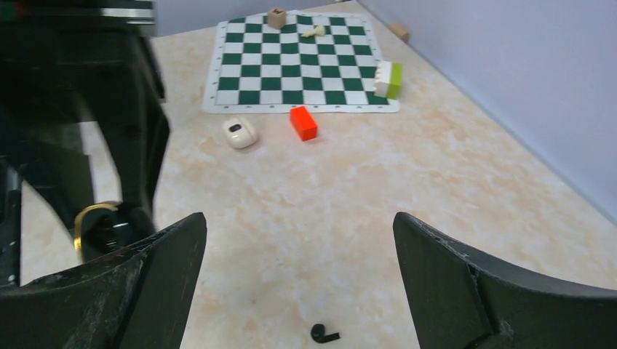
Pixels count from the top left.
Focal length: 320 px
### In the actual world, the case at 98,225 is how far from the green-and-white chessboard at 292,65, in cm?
~50.5cm

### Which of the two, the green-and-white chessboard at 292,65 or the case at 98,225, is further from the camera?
the green-and-white chessboard

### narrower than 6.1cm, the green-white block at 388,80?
yes

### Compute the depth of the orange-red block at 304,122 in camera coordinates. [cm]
~47.7cm

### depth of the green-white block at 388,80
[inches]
~21.2in

